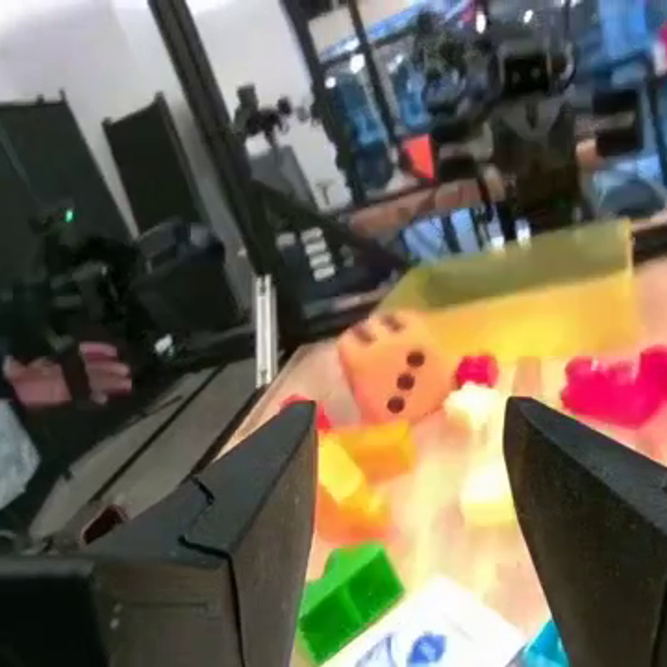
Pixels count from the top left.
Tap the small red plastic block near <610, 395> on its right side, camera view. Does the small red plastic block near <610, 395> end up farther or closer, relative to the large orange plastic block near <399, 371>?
closer
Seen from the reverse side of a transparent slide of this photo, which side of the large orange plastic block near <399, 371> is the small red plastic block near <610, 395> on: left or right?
left
